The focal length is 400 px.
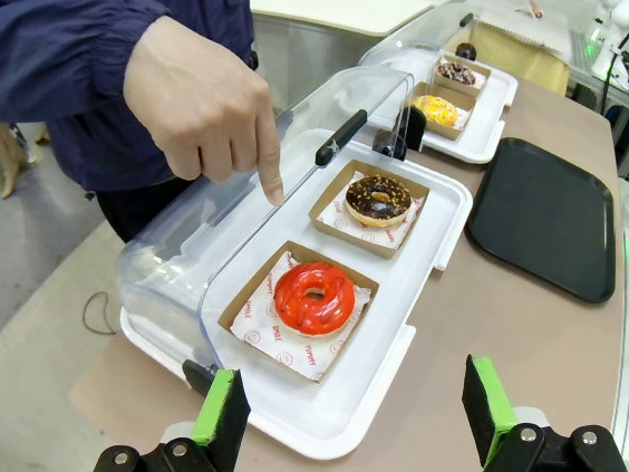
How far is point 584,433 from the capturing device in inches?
3.14

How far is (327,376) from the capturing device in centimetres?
41.5

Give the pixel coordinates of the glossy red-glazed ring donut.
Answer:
(315, 297)

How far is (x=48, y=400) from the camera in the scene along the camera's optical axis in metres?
1.151

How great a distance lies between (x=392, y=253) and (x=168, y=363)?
0.302m

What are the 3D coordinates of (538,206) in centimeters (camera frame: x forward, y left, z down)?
(61.7, -38.2, -5.5)

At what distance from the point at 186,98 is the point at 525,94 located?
0.956 m

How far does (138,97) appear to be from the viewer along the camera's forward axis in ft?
0.815

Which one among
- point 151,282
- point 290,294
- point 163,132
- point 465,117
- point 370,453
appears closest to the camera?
point 163,132

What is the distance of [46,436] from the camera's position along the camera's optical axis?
3.469 feet

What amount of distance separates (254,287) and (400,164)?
0.317m

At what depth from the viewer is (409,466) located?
353mm

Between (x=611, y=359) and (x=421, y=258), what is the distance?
313 mm

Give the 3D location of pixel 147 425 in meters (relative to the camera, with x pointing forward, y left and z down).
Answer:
(0.377, 0.183, 0.201)

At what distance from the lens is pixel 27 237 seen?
1.736m

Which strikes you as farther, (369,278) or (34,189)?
(34,189)

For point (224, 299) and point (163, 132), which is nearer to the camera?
point (163, 132)

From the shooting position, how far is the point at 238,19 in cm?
52.8
